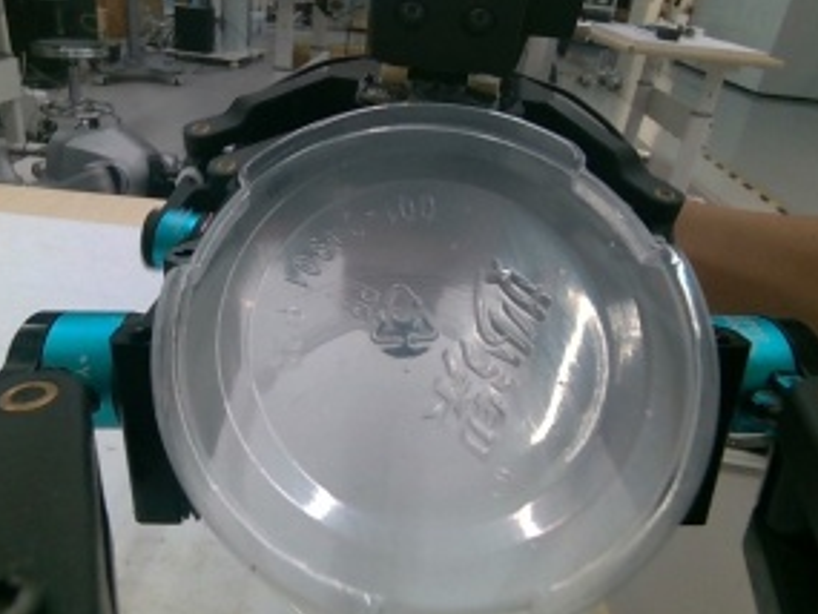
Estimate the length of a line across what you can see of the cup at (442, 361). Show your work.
Actual size ≈ 6.9 cm
Endpoints: (153, 358), (715, 365)
Size in pixels = √((715 - 153)² + (365 - 358)²) = 562 px
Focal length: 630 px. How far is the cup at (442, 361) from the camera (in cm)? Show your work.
Distance from the camera = focal length · actual size / size in pixels = 630 · 6.9 / 562 = 7.7 cm
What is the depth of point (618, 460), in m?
0.075
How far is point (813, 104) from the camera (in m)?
5.255
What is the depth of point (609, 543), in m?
0.071
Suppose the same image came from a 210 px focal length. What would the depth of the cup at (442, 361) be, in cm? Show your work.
Distance from the camera = focal length · actual size / size in pixels = 210 · 6.9 / 562 = 2.6 cm
